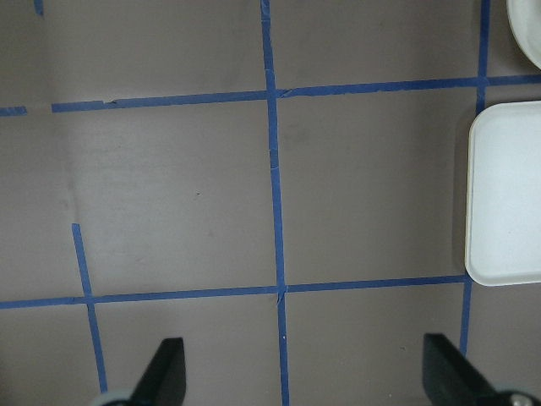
Input: Need depth of the white tray at column 507, row 194 from the camera. In centimetres, please. Tell me briefly.
Output: I'd say 47.4 cm.
Input: Give me the depth of the spot at column 265, row 96. In centimetres, please. Tell me briefly.
Output: Close to 44.5 cm.
Input: If I'm looking through this camera, how far away is the spot at column 335, row 303 in centimetres? Tell me briefly.
Output: It's roughly 50.8 cm from the lens.
